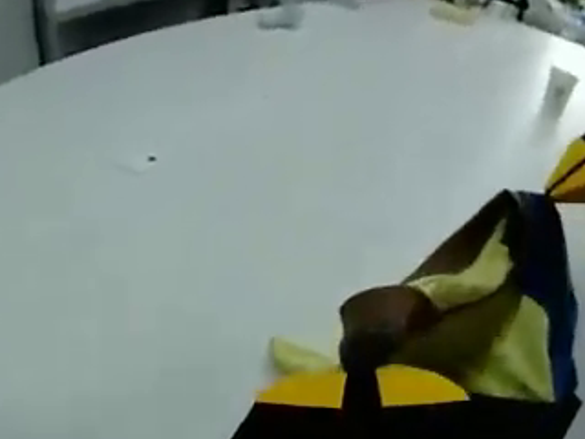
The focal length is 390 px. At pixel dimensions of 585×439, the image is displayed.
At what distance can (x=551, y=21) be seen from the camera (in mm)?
2421

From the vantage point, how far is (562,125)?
24.25 inches

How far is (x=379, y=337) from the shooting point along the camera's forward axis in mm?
112

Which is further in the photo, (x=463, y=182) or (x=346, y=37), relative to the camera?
(x=346, y=37)

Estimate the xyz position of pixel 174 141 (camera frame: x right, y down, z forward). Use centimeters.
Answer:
(-16.3, -10.1, 50.6)

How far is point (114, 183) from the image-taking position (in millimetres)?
434

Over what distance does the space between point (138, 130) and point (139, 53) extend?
0.392m

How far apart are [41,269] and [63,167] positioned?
18.0 centimetres

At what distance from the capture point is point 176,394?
256 mm

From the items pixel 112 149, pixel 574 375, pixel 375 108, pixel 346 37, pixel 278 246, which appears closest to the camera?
pixel 574 375

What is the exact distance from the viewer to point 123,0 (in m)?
1.709

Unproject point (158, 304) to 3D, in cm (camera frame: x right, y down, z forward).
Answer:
(-11.7, 7.3, 31.5)

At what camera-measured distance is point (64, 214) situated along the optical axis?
0.390 meters

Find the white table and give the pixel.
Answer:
(143, 225)

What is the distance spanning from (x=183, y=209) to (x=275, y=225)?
0.333 feet

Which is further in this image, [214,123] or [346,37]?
[346,37]

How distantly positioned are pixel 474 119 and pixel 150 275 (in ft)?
1.827

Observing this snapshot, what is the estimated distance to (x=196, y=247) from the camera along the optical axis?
1.198 feet

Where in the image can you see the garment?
(481, 308)
